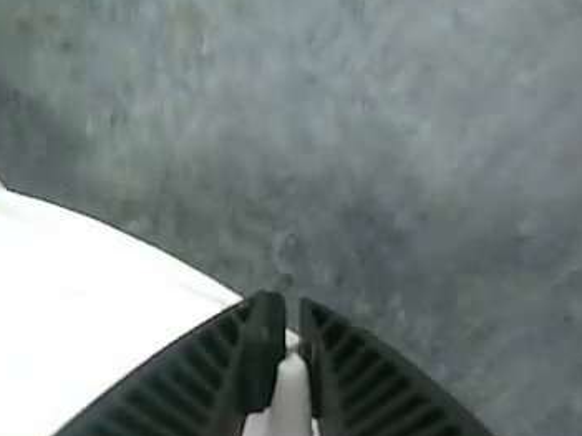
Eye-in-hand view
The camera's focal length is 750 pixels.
How far off is the point at 509,178 from whoever took this picture (centimeters)?
27.0 centimeters

How far from the camera would you say the point at 171,421 is (centimeters)?
10.1 centimeters

distance from camera to the point at 271,133 (centimeters)?
26.3 centimeters

Quick check: how far is the point at 232,47 from the point at 121,155 (centimeters)?
5.4 centimeters

How long would a straight line from the point at 229,209 to the point at 509,178 be (centimeters)?
10.2 centimeters

For this image, determine the depth of the point at 78,189. In centimeters, please.
25.5 centimeters

